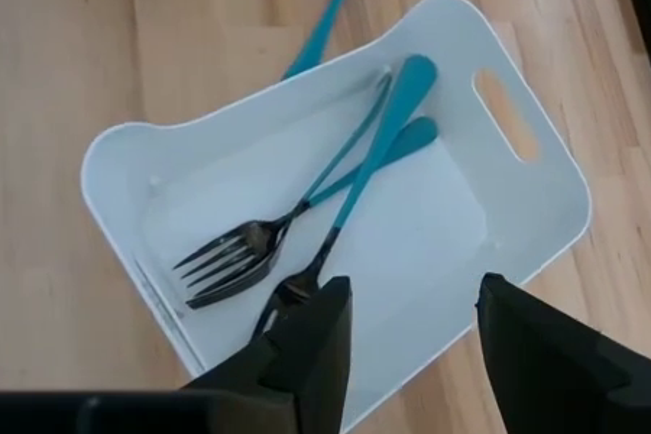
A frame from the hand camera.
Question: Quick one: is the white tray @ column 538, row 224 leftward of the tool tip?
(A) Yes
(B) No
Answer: B

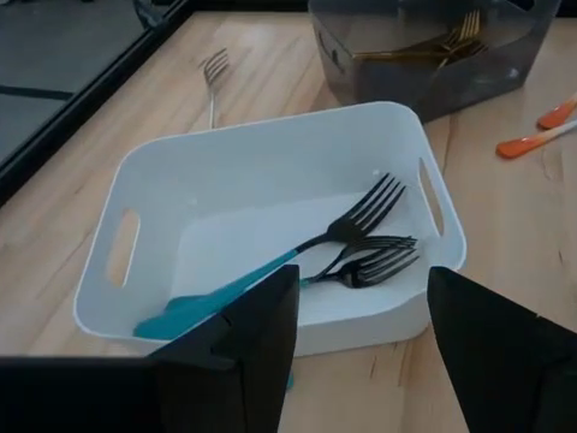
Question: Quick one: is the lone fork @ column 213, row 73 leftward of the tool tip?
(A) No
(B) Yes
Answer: B

